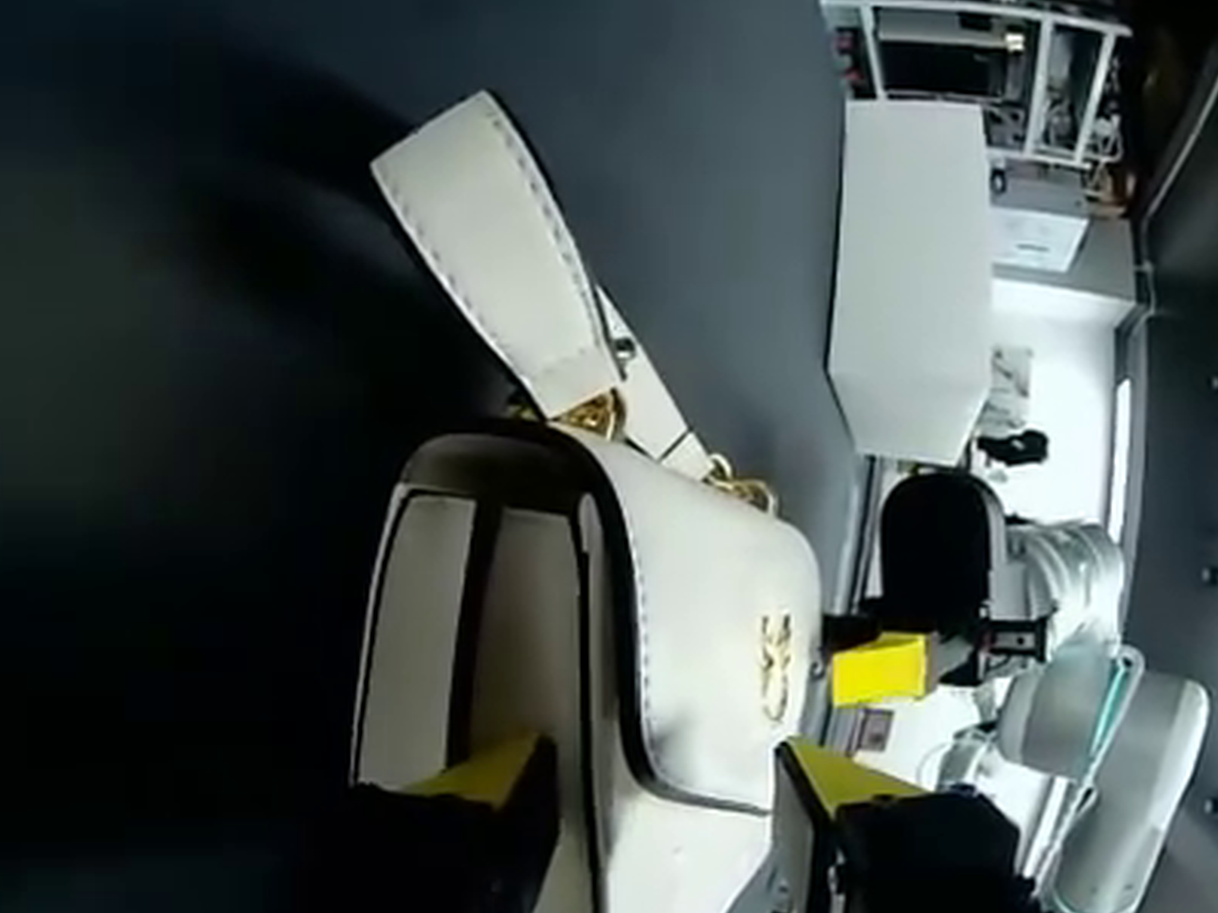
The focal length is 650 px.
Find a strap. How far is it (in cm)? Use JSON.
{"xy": [462, 181], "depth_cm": 9.1}
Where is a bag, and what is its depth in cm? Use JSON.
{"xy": [584, 587], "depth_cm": 10.8}
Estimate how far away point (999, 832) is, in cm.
7.6
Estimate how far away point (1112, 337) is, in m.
4.532
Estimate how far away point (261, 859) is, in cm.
9.4
